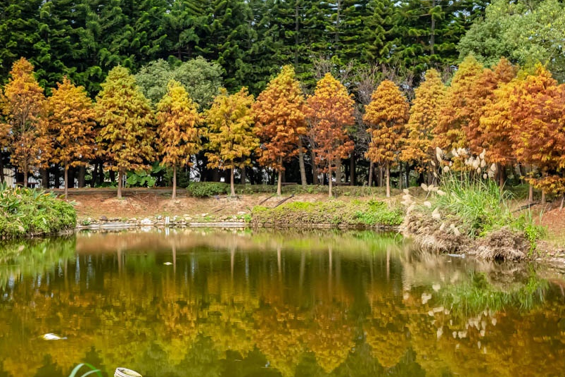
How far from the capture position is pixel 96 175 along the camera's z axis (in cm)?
3381

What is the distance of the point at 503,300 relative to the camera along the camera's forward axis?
28.2ft

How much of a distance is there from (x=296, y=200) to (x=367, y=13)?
15480 mm

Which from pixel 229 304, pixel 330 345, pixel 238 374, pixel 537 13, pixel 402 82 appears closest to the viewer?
pixel 238 374

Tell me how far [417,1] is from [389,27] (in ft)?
8.21

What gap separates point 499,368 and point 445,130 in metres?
19.1

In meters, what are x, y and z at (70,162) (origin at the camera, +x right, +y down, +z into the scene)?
(-10.94, -1.34, 27.83)

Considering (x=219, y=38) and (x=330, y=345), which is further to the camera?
(x=219, y=38)

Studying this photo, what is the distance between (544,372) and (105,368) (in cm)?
428

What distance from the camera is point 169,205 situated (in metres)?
27.3

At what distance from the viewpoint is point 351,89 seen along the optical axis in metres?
33.8

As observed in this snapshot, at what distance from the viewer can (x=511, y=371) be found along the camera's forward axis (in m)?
5.55

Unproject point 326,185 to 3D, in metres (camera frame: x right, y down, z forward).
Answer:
(2.35, -0.16, 30.01)

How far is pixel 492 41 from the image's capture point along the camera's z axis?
2912 centimetres

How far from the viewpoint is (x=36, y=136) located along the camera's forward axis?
26201mm

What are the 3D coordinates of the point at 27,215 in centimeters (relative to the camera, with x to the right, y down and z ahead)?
(-824, 89, 1745)

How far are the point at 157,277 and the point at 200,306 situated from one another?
2515 mm

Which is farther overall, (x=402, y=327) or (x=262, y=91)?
(x=262, y=91)

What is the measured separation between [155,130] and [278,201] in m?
7.65

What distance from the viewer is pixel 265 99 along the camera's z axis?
28.6 meters

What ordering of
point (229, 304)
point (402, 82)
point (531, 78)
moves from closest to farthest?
point (229, 304)
point (531, 78)
point (402, 82)

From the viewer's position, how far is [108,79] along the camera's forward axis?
27925 mm
